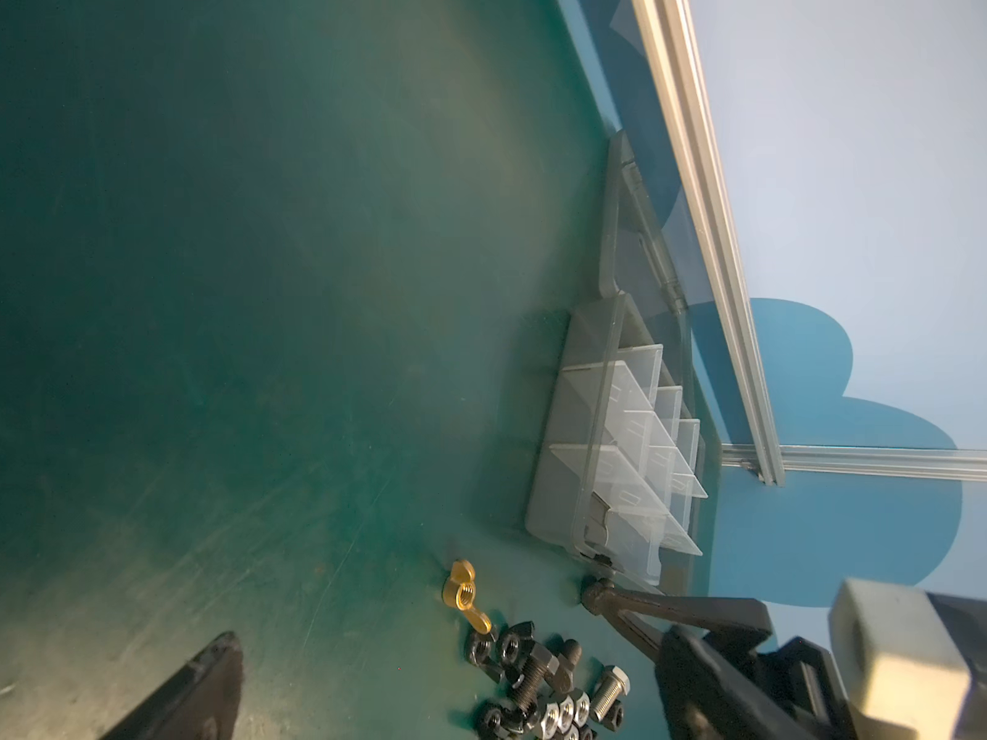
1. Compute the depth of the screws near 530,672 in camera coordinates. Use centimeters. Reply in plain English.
I'd estimate 28.8 centimeters.
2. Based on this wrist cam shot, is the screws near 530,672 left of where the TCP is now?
No
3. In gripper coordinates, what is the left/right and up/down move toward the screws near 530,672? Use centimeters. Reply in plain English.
Move the gripper 5.4 centimeters to the right and 20.7 centimeters down.
